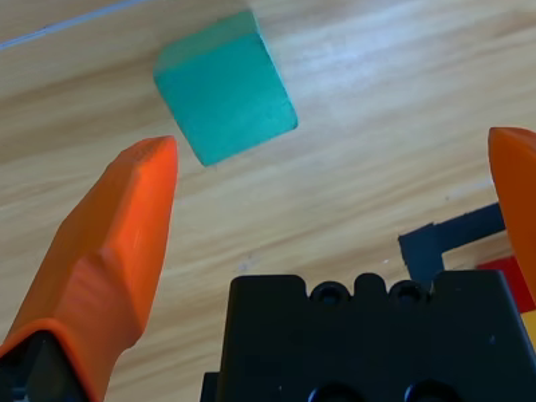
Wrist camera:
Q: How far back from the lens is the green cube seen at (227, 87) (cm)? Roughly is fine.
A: 19 centimeters
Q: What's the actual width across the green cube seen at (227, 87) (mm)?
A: 40 millimeters
